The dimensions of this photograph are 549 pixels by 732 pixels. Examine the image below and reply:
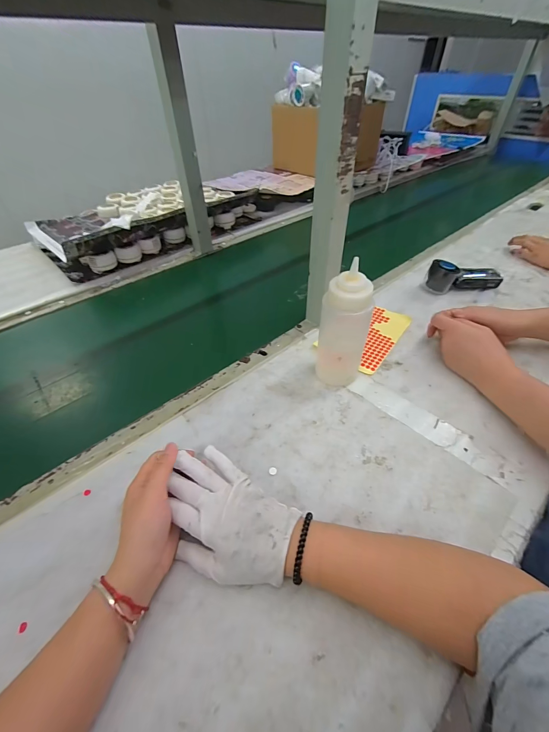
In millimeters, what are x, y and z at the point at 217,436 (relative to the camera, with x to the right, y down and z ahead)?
(-79, 97, 416)

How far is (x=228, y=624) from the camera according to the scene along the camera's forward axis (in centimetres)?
27.4

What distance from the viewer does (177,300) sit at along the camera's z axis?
0.921 m

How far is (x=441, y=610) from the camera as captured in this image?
0.237 meters

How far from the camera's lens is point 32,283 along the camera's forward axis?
2.540ft

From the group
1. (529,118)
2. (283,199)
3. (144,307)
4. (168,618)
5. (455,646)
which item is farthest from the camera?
(529,118)

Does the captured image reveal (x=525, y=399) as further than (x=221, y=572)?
Yes

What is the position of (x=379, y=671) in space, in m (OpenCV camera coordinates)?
(0.087, 0.254, 0.251)

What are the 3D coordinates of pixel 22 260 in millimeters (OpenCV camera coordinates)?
(-708, -295, 850)

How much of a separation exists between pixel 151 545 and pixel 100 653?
7.7cm

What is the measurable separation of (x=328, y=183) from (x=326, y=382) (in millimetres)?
289

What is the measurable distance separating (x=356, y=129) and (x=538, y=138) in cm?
244.2

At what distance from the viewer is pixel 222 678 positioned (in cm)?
25.1

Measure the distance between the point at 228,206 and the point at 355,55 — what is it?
641mm

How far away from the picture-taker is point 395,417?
0.441 metres

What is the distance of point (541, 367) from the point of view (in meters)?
0.500

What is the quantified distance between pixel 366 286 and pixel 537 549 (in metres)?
0.493

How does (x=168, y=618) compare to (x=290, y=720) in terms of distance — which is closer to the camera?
(x=290, y=720)

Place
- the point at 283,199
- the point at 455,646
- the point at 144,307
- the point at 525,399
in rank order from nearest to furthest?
1. the point at 455,646
2. the point at 525,399
3. the point at 144,307
4. the point at 283,199

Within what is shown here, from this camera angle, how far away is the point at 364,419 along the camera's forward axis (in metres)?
0.435

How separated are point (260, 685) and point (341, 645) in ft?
0.242

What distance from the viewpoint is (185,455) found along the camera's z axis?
32.6cm

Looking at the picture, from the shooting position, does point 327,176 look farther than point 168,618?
Yes
